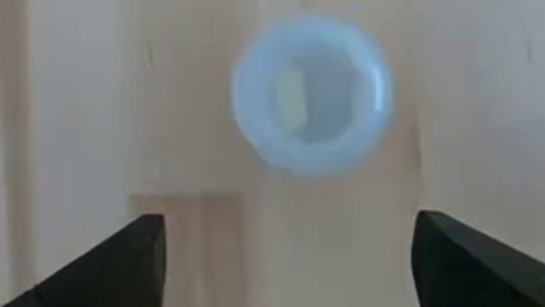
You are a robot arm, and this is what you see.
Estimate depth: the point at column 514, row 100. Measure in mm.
about 168 mm

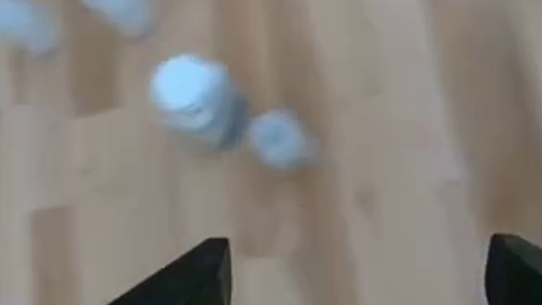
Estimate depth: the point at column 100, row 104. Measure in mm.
about 525 mm

